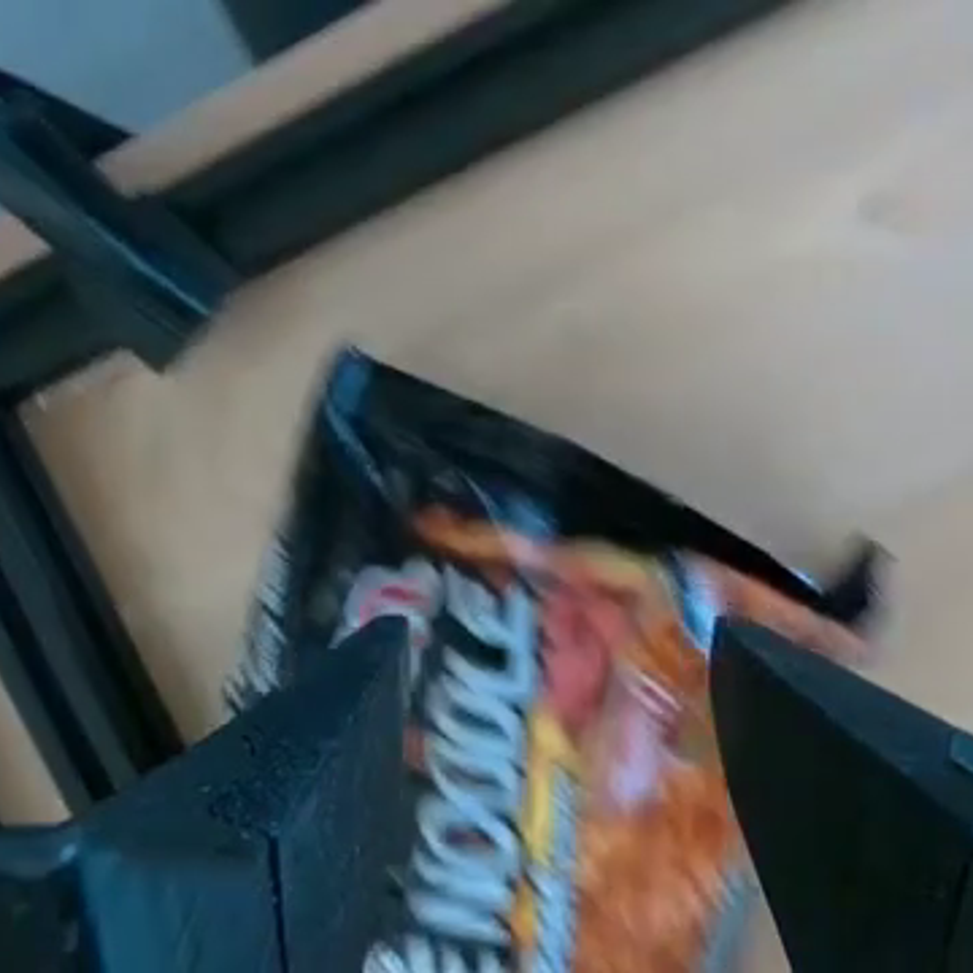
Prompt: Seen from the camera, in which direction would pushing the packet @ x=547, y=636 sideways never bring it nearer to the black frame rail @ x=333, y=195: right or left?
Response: right

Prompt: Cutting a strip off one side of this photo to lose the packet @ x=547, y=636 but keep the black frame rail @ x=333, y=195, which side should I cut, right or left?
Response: right

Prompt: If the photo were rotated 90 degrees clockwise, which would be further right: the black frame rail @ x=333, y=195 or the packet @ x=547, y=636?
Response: the black frame rail

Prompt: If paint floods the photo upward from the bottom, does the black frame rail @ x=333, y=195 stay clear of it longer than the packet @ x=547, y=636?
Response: yes

